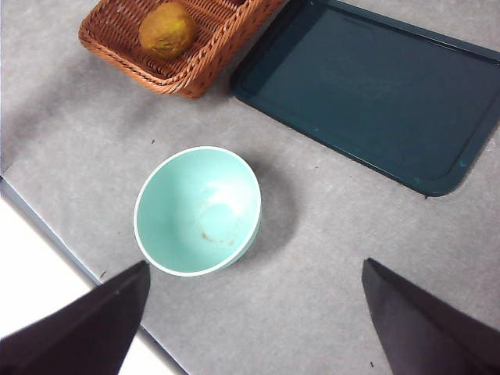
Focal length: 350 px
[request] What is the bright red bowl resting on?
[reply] The bowl is mint green; it's on a grey surface.
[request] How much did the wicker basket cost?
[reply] I can't tell the basket's price from a photo.
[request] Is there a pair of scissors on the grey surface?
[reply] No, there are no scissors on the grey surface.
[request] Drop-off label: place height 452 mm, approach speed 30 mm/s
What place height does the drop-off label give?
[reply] The label gives a place height of 452 mm.
[request] Say whether the bowl near (198,211) is less than 32 centimetres from the pincer tips. (yes/no)
[reply] yes
[request] What offset, measured in the gripper's frame, separates the fingertips from the dark tray near (374,94), in centimeters? A rough figure will do. Say it as you would aloud.
[reply] twelve centimetres to the right, three centimetres up, twenty-seven centimetres forward
